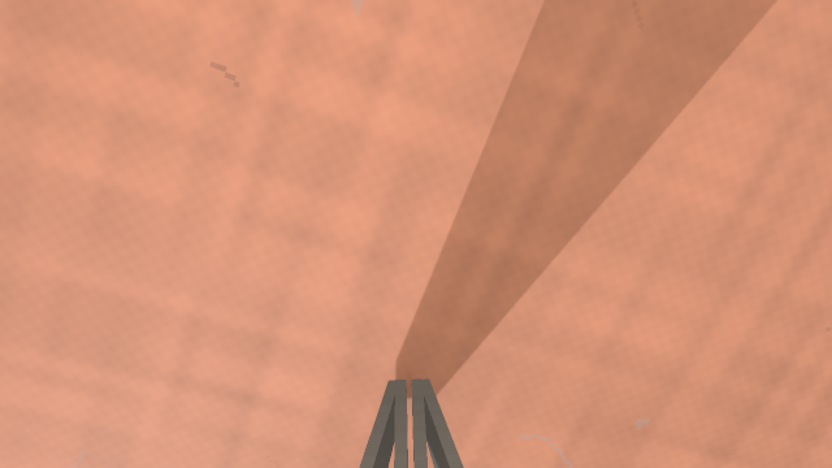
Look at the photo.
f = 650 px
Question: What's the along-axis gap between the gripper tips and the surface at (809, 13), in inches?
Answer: 0.2 in.

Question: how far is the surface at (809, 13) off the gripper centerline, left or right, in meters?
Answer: 0.052 m right.

